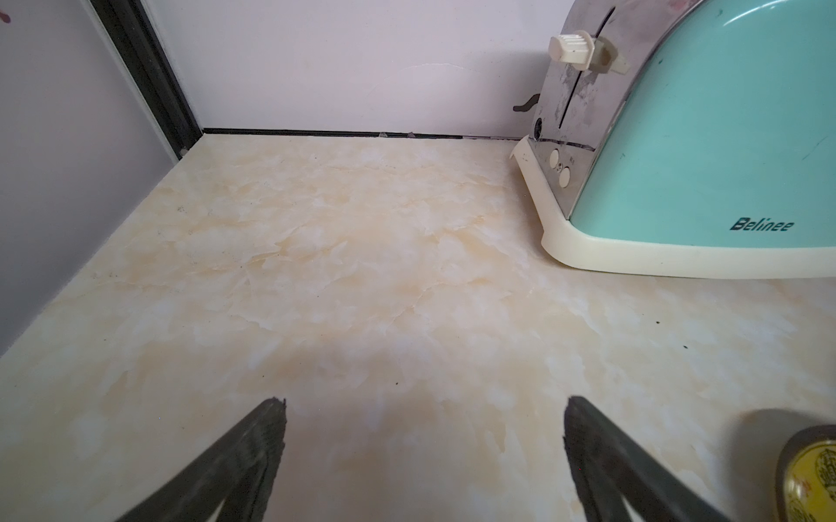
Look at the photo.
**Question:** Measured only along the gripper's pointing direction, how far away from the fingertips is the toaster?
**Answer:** The fingertips would come level with the toaster after a forward move of 12.2 centimeters.

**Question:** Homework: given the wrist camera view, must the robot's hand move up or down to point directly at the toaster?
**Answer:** In the wrist camera image, pointing straight at the toaster requires the gripper to move up.

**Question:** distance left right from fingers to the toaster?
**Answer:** Centering the tool tip on the toaster calls for a sideways translation of 15.6 centimeters right.

